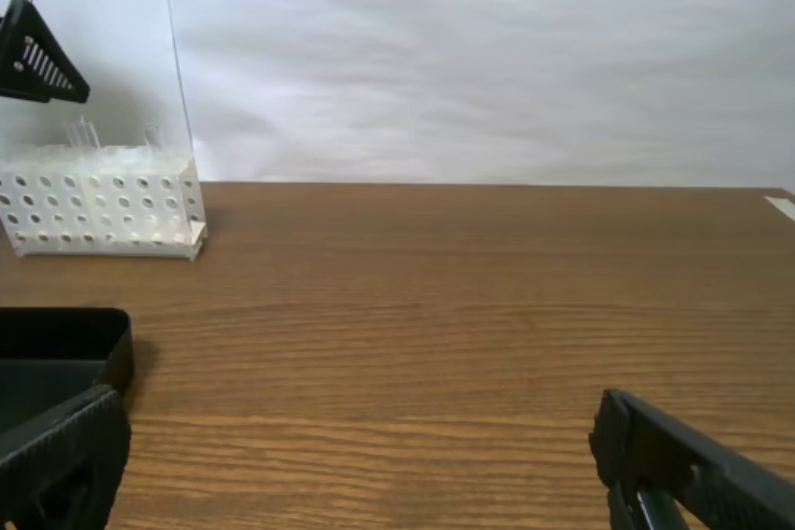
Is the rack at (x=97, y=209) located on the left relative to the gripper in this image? Yep
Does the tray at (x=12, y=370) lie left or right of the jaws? From what I can see, left.
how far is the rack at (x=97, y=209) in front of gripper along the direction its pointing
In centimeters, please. About 31.7 centimeters.
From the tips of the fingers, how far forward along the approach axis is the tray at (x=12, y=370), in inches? 6.1 inches along the approach axis.
